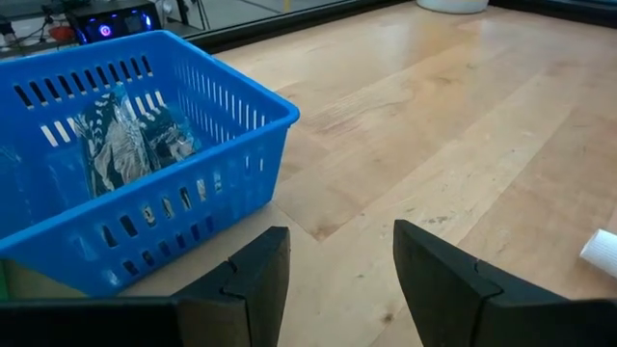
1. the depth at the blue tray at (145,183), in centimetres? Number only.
10.8
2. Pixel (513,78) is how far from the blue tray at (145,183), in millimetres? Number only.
331
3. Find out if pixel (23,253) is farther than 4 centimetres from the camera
yes
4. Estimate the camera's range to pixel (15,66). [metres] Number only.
0.175
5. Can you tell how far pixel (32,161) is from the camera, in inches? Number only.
7.4
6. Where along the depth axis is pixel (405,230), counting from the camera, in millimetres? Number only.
95
